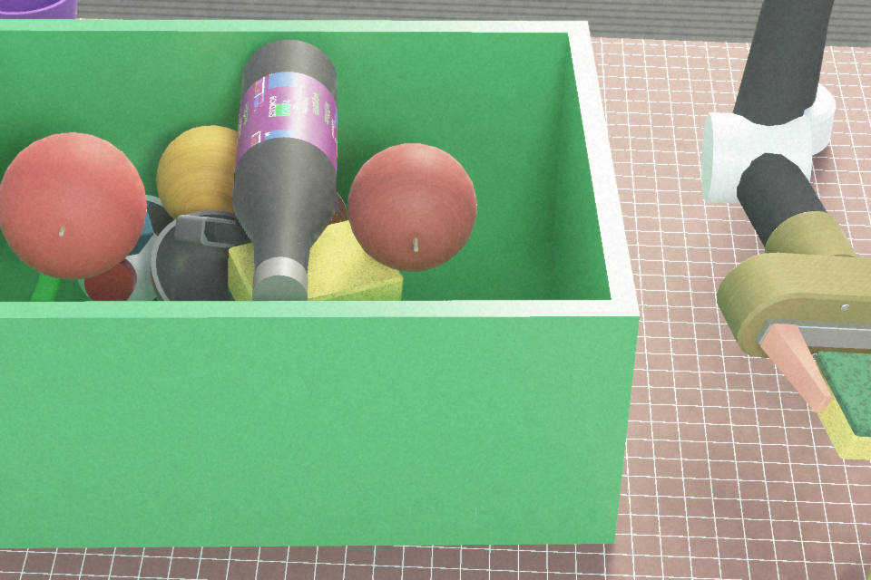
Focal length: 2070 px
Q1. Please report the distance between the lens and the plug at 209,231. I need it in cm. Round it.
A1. 121 cm from the camera.

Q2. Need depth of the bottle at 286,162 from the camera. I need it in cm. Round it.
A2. About 118 cm.

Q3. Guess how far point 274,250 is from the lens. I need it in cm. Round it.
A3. It's roughly 113 cm from the lens.

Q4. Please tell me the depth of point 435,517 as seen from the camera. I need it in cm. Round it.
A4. Depth: 118 cm.

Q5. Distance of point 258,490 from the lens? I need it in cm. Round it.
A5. Approximately 116 cm.

